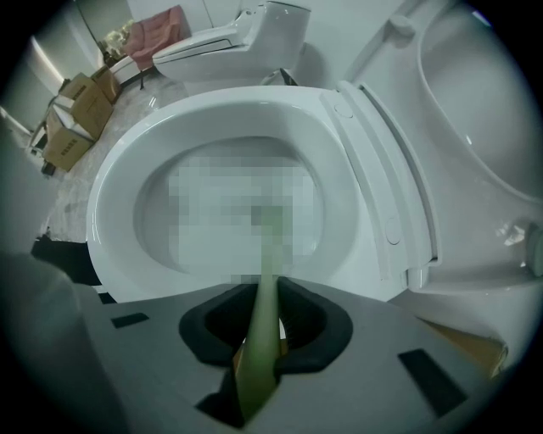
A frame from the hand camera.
[INFO] point [360, 268] depth (from camera): 4.7 in
[INFO] point [344, 144] depth (from camera): 6.0 in
[INFO] point [163, 190] depth (from camera): 9.5 in
[INFO] point [379, 293] depth (from camera): 4.4 in
[INFO] point [296, 204] depth (from camera): 11.5 in
[INFO] point [225, 122] depth (from camera): 7.1 in
